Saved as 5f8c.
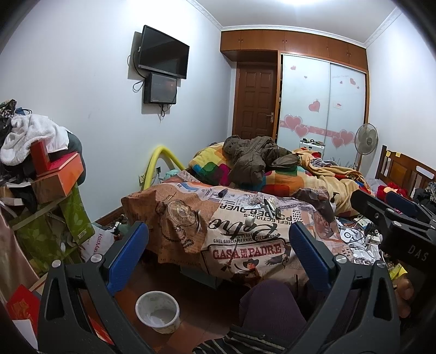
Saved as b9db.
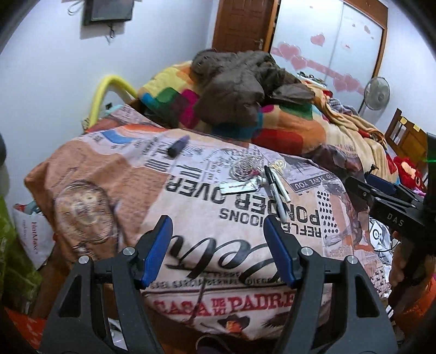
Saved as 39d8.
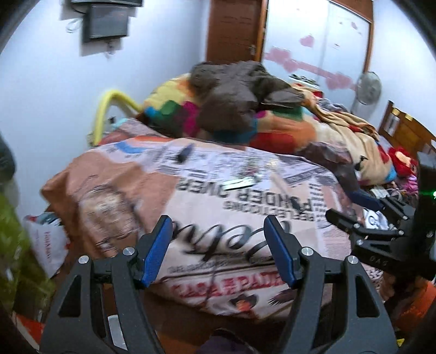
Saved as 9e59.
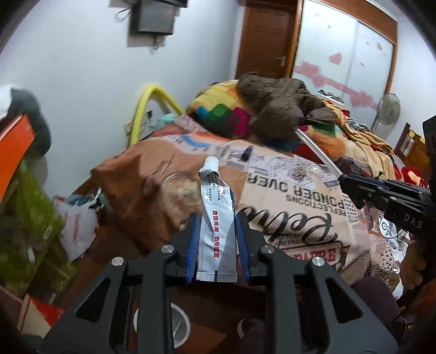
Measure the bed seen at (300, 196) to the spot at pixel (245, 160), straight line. 20.7 centimetres
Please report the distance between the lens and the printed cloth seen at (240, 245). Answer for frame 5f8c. 58.2 centimetres
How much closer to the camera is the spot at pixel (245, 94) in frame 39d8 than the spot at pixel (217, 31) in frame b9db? 148.0 centimetres
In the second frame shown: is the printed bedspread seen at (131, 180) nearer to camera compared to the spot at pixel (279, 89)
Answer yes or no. Yes
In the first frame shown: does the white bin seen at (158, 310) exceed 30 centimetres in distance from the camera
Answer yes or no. Yes
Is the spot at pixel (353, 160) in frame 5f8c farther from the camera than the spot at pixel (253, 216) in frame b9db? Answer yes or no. Yes
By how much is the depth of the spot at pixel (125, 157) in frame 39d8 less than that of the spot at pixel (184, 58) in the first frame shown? 106.7 centimetres
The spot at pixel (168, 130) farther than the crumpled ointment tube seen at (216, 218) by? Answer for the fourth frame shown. 52.2 centimetres
